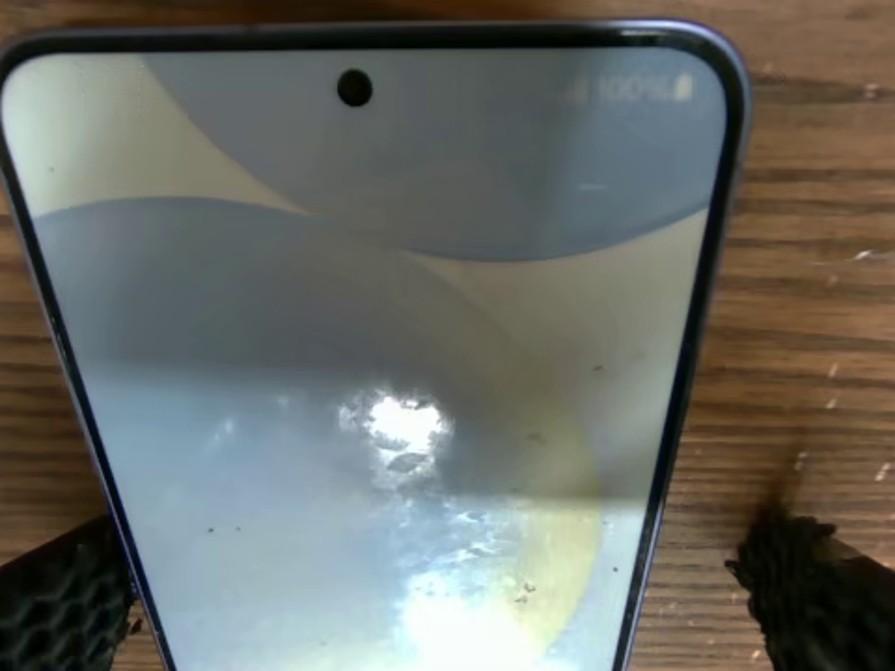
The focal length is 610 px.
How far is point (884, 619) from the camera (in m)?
0.07
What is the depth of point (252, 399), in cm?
7.6
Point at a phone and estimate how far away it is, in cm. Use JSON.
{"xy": [371, 224], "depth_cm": 6.6}
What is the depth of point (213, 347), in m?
0.07
